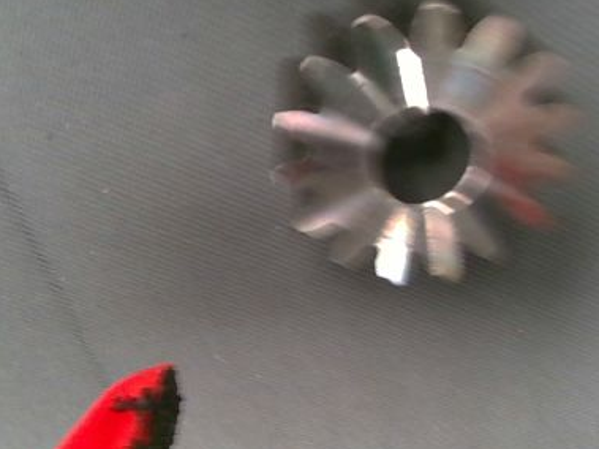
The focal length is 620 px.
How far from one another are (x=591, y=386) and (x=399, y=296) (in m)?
0.059

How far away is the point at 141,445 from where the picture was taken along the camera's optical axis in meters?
0.079

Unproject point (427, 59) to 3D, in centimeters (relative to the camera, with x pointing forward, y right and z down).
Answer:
(8.4, 1.8, -2.2)

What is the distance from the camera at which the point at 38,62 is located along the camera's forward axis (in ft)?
0.350

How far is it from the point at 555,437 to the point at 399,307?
0.212 feet

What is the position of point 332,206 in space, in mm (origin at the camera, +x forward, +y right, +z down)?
(92, 5, -3)

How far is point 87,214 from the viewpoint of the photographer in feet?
0.401

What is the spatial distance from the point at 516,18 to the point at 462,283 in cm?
5.6

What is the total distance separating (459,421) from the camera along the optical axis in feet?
0.509

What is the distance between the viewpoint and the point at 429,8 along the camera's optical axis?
94 millimetres

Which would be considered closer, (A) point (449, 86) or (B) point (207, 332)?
(A) point (449, 86)

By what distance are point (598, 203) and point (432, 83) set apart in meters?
0.059

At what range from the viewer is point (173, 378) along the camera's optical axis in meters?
0.100

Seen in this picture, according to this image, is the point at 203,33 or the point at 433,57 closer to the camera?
the point at 433,57

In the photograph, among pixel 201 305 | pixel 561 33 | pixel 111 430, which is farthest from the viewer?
pixel 201 305

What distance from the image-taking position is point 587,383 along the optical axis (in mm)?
148

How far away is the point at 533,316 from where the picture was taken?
13.7 cm

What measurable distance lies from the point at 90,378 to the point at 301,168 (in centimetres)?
8.6

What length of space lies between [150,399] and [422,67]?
0.059 metres

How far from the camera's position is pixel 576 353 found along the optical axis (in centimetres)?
14.3

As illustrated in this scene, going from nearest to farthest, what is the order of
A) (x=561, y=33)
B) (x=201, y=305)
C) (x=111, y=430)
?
(x=111, y=430)
(x=561, y=33)
(x=201, y=305)

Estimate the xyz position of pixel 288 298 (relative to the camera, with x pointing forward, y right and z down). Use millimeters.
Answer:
(134, -2, 16)

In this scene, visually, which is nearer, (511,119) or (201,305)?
(511,119)
